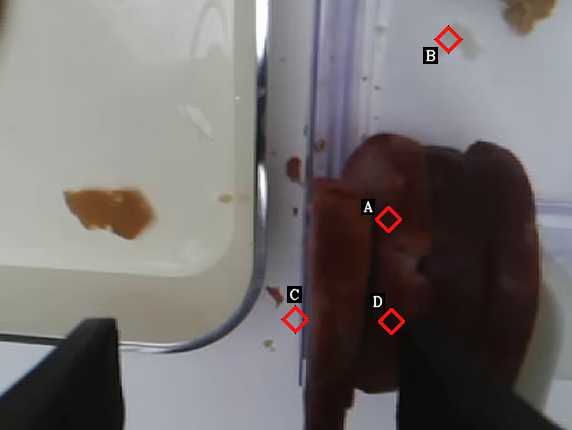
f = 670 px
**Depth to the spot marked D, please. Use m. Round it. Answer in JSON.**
{"answer_m": 0.14}

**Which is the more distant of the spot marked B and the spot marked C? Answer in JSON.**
{"answer": "spot marked C"}

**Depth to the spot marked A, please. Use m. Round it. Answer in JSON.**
{"answer_m": 0.14}

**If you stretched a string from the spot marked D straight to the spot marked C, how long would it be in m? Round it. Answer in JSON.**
{"answer_m": 0.08}

